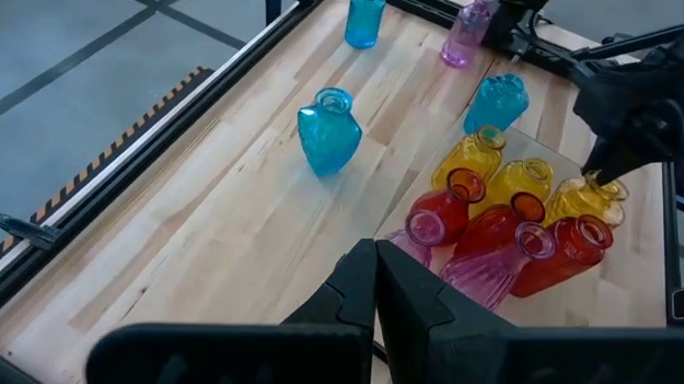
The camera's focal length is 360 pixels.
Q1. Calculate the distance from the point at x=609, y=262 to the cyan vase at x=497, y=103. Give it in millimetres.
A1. Best guess: 290 mm.

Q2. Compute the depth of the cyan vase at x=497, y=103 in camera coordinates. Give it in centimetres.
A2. The cyan vase at x=497, y=103 sits about 48.0 cm away.

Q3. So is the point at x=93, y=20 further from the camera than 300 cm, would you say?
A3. No

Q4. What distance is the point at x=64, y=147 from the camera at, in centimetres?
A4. The point at x=64, y=147 sits about 146.4 cm away.

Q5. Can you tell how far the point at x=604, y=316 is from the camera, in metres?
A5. It's about 0.465 m away.

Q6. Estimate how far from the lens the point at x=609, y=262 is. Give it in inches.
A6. The point at x=609, y=262 sits about 20.1 in away.

